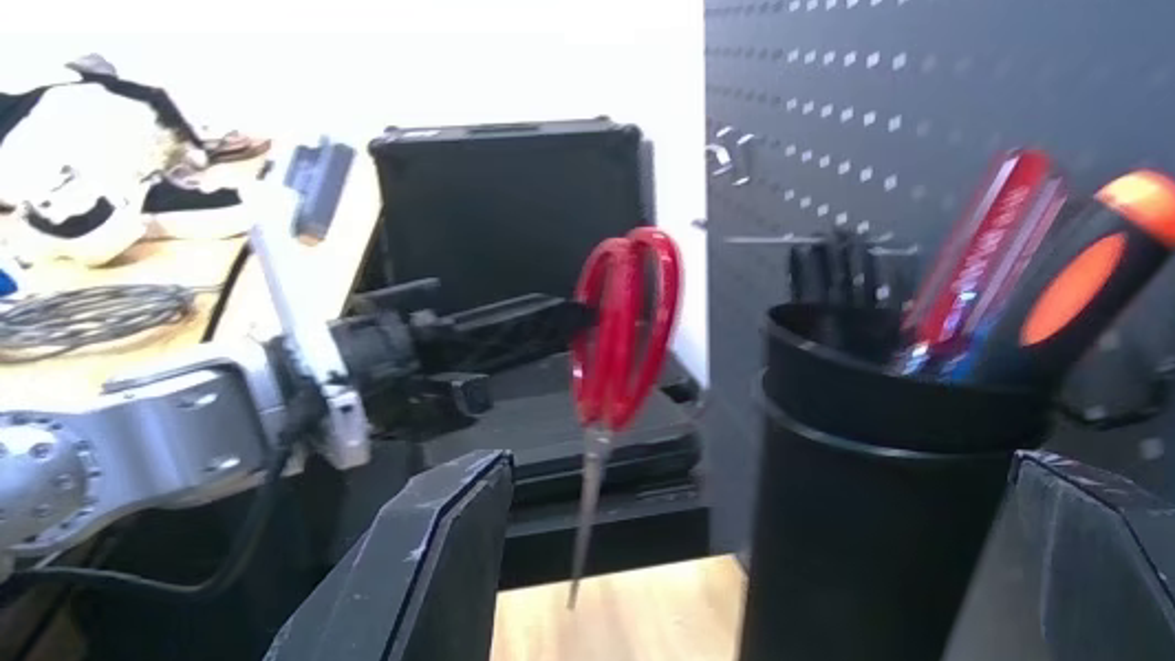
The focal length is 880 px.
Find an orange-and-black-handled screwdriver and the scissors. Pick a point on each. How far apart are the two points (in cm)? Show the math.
Orange-and-black-handled screwdriver: pixel (1105, 254), depth ≈ 20.3 cm
Scissors: pixel (613, 364), depth ≈ 37.8 cm
Offset across the image ≈ 13.1 cm
Depth offset = 37.8 − 20.3 = 17.5 cm
Total distance = √(offset across the image² + depth offset²) = √(13.1² + 17.5²) = 21.9 cm
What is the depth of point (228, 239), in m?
1.307
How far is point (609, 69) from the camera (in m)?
1.788
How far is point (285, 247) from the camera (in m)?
0.330
